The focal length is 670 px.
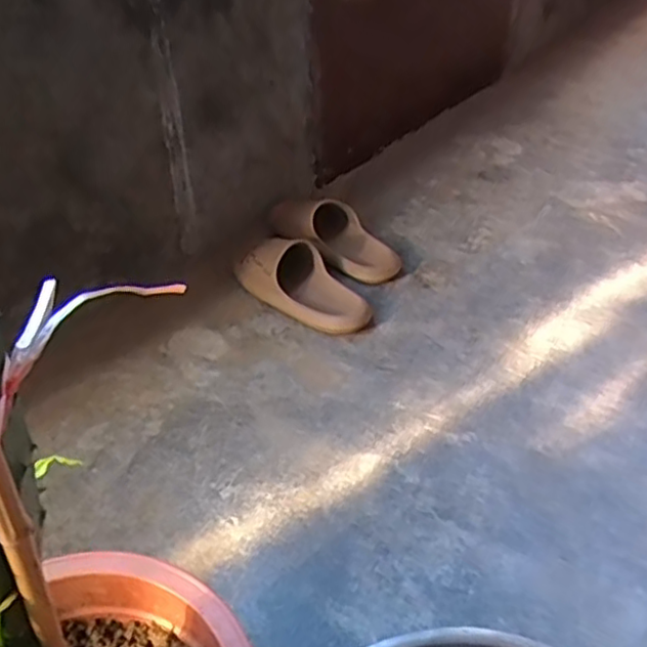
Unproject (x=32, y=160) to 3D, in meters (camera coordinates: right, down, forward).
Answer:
(-0.372, -0.209, 0.861)

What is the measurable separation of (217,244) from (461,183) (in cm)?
51.1

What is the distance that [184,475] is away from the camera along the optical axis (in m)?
0.839

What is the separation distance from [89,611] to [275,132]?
83.1 centimetres

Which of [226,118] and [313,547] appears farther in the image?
[226,118]

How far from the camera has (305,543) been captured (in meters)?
0.769

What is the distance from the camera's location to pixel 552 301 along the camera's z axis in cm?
109.2

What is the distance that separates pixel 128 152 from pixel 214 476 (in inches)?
18.97

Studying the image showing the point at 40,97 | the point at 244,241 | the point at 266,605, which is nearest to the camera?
the point at 266,605

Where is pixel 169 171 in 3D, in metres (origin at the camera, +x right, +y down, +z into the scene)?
(-0.238, -0.235, 1.041)

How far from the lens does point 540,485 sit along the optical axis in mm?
817

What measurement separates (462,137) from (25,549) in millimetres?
1374

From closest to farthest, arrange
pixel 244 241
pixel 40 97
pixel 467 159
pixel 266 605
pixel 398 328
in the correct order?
pixel 266 605
pixel 40 97
pixel 398 328
pixel 244 241
pixel 467 159

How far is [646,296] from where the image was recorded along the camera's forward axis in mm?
1079

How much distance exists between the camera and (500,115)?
5.030 ft

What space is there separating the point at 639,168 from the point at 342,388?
0.887 metres

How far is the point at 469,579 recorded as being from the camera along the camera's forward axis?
0.731 m

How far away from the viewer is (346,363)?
97.9cm

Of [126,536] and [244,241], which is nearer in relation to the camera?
[126,536]

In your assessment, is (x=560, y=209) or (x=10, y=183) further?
(x=560, y=209)

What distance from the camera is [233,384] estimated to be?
3.117ft

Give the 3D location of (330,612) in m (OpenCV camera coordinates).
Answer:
(0.007, 0.304, 0.707)
